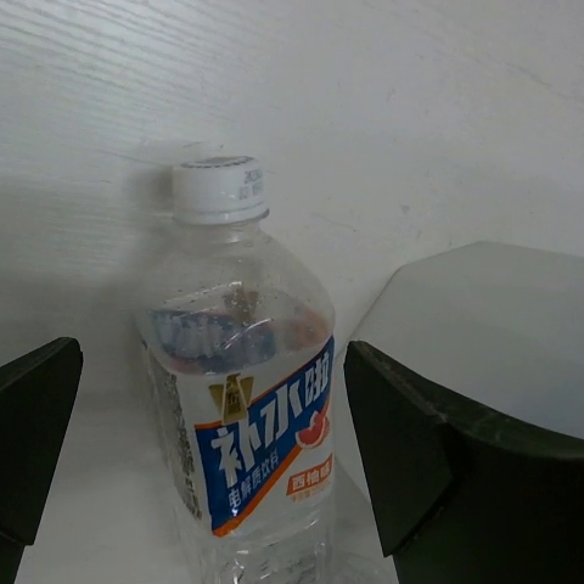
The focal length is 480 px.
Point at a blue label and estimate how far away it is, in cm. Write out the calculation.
Position in the image: (248, 453)
Edges: (205, 487), (333, 359)
Span in the image = sqrt((333 - 205)**2 + (487 - 359)**2) = 181 px
Physical span ~ 6.1 cm
Distance from the camera = focal length * physical span / span in the image = 480 * 6.1 / 181 = 16.2 cm
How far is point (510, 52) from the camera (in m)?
0.225
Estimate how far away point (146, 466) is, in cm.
22.4
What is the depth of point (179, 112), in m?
0.174
